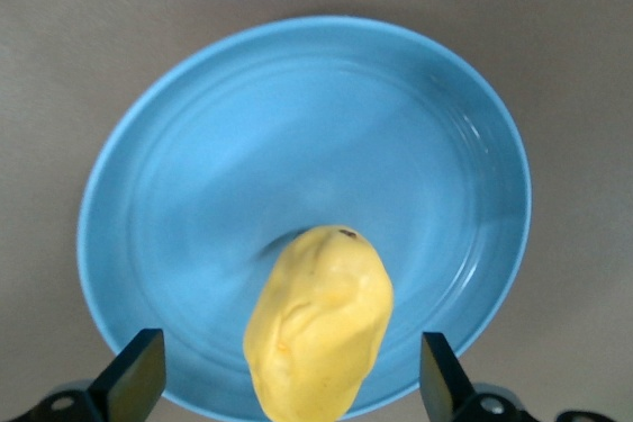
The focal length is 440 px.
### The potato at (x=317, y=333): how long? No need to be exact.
My estimate is 3 in.

